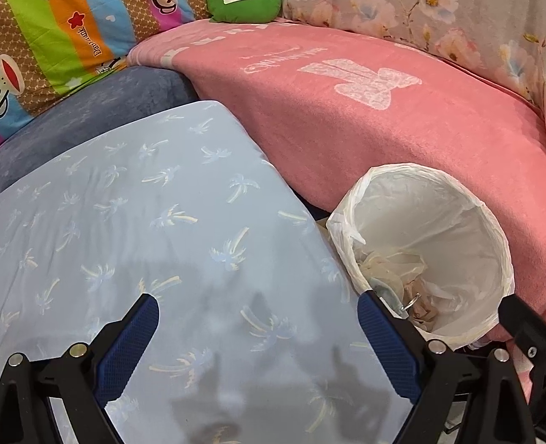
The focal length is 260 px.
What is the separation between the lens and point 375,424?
0.157 metres

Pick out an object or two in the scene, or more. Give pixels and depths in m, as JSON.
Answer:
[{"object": "counter", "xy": [151, 215], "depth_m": 0.301}]

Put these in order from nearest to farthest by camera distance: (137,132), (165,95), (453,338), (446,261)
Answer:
(453,338), (446,261), (137,132), (165,95)

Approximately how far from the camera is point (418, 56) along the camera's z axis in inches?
24.99

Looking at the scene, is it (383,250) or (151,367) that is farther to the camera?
(383,250)

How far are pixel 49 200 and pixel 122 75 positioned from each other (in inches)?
26.51

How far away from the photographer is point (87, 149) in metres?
0.408

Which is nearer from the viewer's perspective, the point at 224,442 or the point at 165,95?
the point at 224,442

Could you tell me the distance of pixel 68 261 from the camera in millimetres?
255

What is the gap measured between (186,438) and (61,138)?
720 mm

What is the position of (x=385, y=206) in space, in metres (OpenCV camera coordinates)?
(0.174, -0.024, 0.377)

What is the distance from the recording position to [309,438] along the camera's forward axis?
155 mm

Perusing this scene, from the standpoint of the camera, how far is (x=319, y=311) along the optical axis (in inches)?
8.94

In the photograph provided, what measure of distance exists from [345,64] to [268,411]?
2.174 ft

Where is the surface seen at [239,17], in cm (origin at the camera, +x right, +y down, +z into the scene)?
(-13.6, -93.2, 90.6)

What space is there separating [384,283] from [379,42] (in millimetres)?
810

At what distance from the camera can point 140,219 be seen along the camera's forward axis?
297mm

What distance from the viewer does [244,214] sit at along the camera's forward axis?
299mm
